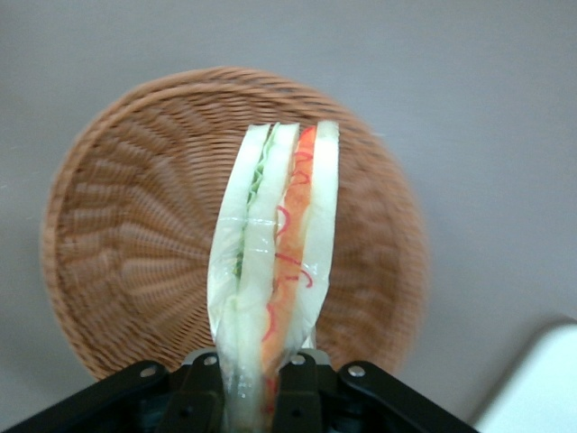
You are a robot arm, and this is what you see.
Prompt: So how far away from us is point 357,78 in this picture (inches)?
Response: Estimated at 11.1 in.

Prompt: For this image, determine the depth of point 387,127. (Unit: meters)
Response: It's about 0.287 m away.

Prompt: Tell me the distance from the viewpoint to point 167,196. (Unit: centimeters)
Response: The camera is 30.1 cm from point 167,196.

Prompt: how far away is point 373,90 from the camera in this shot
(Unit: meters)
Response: Its depth is about 0.283 m.

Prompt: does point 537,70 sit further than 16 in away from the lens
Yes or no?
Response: no

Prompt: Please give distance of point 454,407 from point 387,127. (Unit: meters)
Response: Roughly 0.262 m in a straight line.

